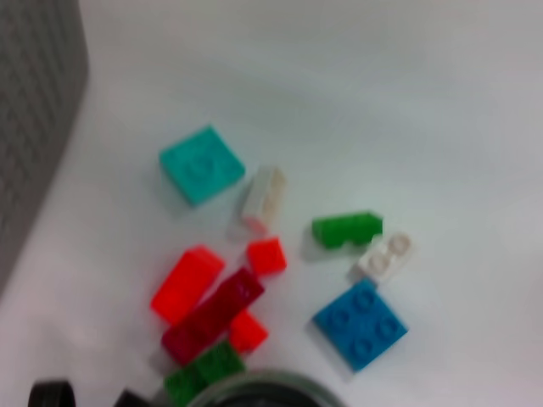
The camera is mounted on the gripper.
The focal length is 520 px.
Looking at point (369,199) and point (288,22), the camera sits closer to point (369,199).
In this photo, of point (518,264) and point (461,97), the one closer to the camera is point (518,264).
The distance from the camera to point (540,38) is 13.6 inches.
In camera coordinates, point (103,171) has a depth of 10.4 inches.
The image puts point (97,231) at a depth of 9.9 inches.
